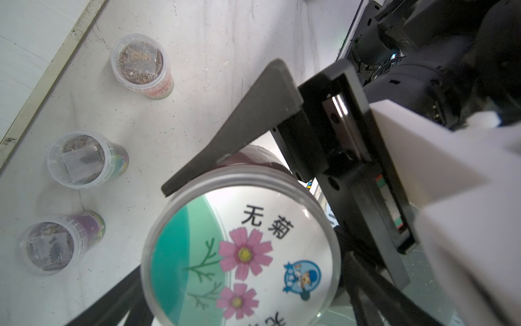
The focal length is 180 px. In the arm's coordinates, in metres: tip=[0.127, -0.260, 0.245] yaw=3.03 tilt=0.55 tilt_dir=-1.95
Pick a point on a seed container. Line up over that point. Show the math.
Seed container: pixel (239, 253)
Where the gripper would land: (256, 264)
Gap right in the picture: about -0.011 m
Gap up in the picture: about 0.013 m
Picture right, in the arm's axes = (cos(yaw), sin(yaw)) = (cos(3.03), sin(3.03)) = (-0.994, 0.111)
Picture up, in the arm's axes = (-sin(yaw), cos(yaw)) = (-0.111, -0.994)
Move = gap right * picture right + gap up * picture up = -0.011 * (-0.994, 0.111) + 0.013 * (-0.111, -0.994) = (0.009, -0.014) m
Goal = tip + move = (0.127, -0.260) + (0.009, -0.014) = (0.136, -0.274) m
Length of the move = sqrt(0.009^2 + (-0.014)^2) = 0.017 m
Already lined up (within 0.02 m)? 0.017 < 0.02, so yes
